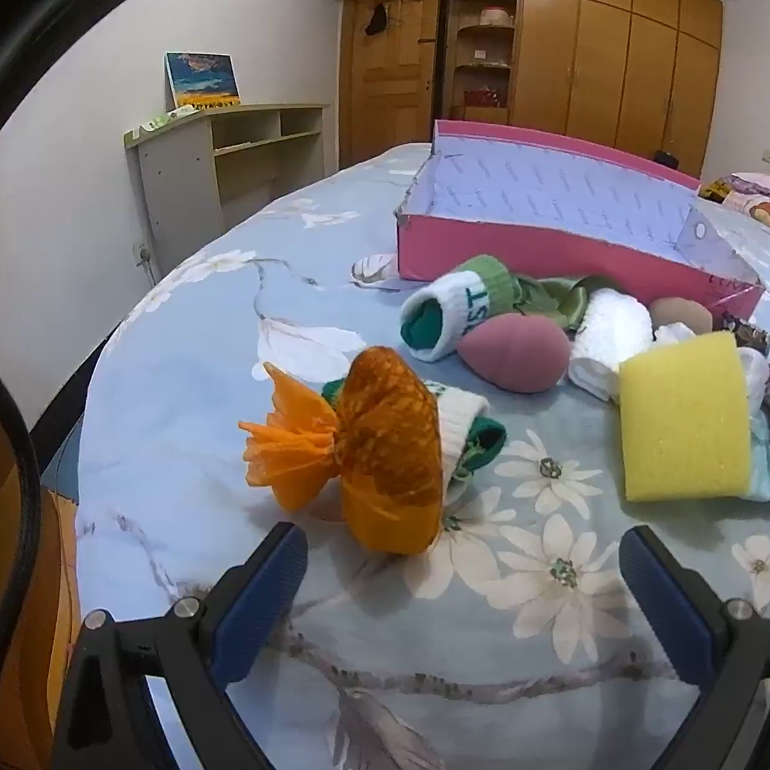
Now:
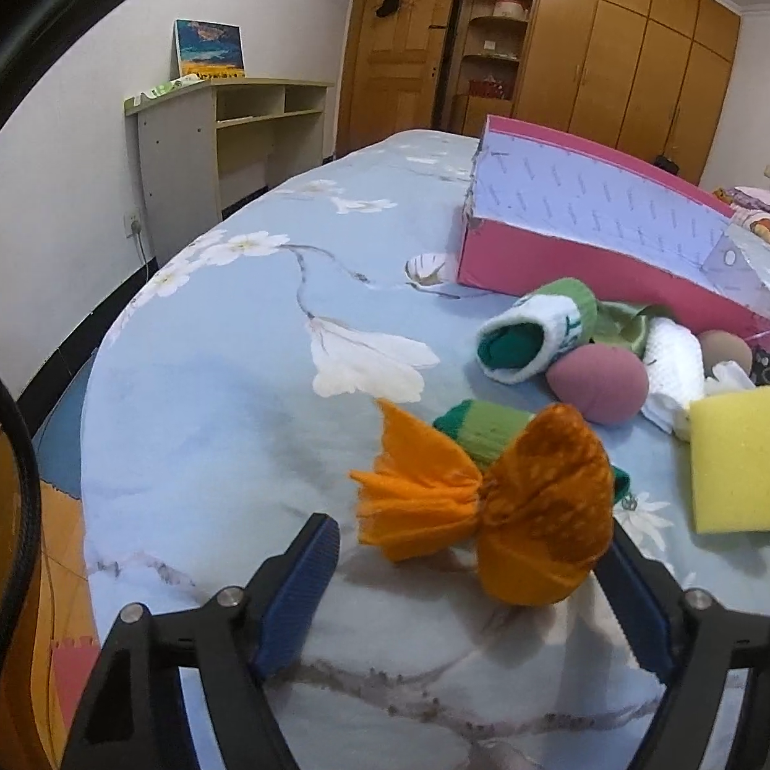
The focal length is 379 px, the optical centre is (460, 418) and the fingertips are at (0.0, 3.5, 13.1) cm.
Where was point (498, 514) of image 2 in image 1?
[340, 452]
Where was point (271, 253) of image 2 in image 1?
[238, 268]
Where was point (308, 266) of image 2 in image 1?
[267, 276]
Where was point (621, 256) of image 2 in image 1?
[553, 232]
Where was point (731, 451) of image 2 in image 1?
[659, 408]
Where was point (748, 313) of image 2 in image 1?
[705, 276]
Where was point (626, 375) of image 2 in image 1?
[538, 338]
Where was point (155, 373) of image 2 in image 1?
[137, 373]
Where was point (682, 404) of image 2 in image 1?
[612, 367]
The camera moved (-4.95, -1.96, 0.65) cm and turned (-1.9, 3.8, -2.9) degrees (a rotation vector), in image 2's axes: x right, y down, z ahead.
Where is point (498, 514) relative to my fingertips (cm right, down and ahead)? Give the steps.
Same point in image 1: (340, 452)
Lens distortion: small
Corrected for the turn = (340, 452) rotated by (1.9, -3.8, 2.9) degrees = (311, 433)
Shift in x = 311 - 498 = -187 px
Pixels from centre = 311 - 460 = -149 px
Depth = (focal length × move right - pixels from centre × move ahead) / shift = (379 × (-4.95) - (-149) × 0.65) / (-187) = (-1876.05 - (-96.85)) / (-187) = -1779.2 / (-187) = 9.5 cm
Right of the camera = (x - centre x) × depth / focal length = (498 - 460) × 9.5 / 379 = 1.0 cm
Down from the camera = (y - centre y) × depth / focal length = (514 - 418) × 9.5 / 379 = 2.4 cm
From the fingertips = (right, down, depth) - fingertips = (1.0, 2.4, 9.5) - (0.0, 3.5, 13.1) = (1.0, -1.1, -3.6) cm
Between the fingers? no
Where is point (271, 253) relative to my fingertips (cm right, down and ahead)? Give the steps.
Same point in image 1: (238, 268)
Lens distortion: too large to triangulate
Estimated depth ≈ 21.0 cm
Right of the camera ≈ -12.4 cm
Down from the camera ≈ -10.8 cm
From the fingertips = (right, down, depth) - fingertips = (-12.4, -10.8, 21.0) - (0.0, 3.5, 13.1) = (-12.4, -14.3, 7.9) cm
Between the fingers? no
